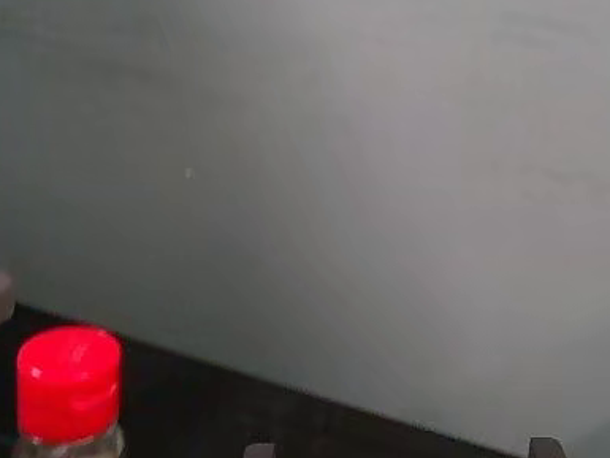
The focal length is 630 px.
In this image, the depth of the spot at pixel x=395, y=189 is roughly 708 millimetres.
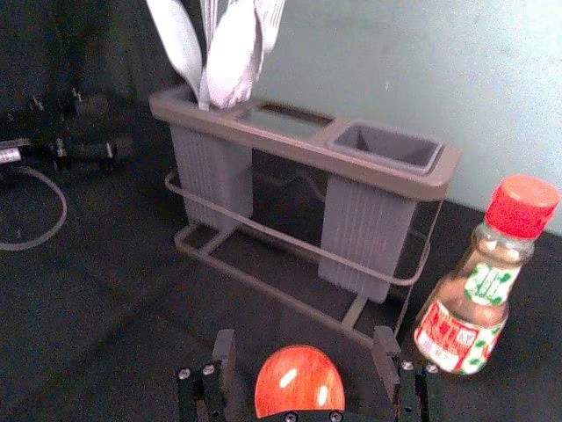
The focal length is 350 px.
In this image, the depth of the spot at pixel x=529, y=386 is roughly 271 millimetres.
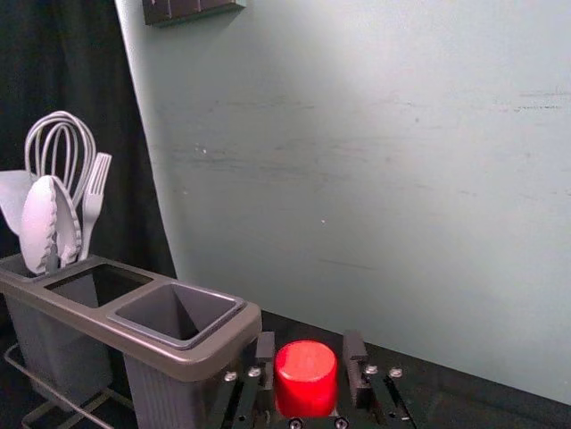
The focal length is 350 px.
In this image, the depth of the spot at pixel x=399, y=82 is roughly 605 millimetres.
